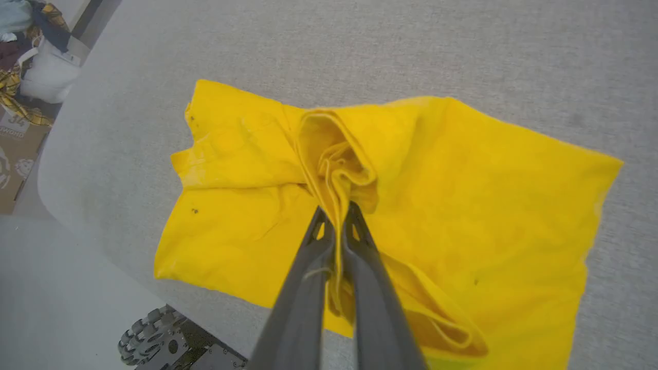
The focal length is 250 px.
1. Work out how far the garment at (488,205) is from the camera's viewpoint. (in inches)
6.1 inches.
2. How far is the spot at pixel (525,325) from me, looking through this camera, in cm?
14.4 centimetres.
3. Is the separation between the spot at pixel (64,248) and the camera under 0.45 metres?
No.
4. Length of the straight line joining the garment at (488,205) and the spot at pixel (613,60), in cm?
13.9 centimetres.
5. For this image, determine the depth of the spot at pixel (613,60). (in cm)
16.4 centimetres.
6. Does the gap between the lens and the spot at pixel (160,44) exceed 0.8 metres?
No.
